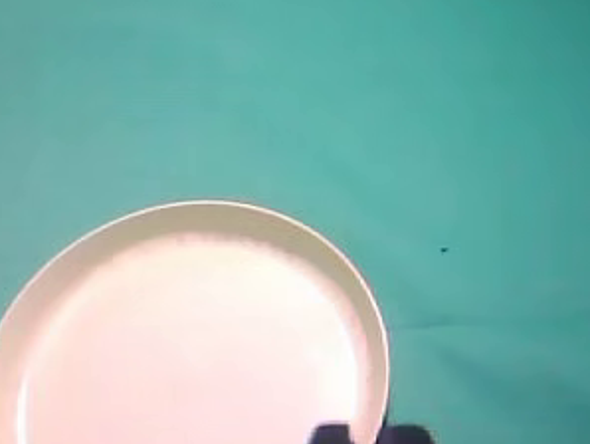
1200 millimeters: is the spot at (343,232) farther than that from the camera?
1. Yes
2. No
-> 2
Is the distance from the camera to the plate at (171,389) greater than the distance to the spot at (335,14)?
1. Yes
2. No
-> 2
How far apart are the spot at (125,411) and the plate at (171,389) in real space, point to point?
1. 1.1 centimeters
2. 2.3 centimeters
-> 2
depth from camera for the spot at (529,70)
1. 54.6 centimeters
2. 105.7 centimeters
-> 1
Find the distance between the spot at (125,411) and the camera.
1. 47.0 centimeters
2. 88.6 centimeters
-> 1
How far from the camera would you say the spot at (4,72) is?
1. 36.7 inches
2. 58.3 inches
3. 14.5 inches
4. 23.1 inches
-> 4
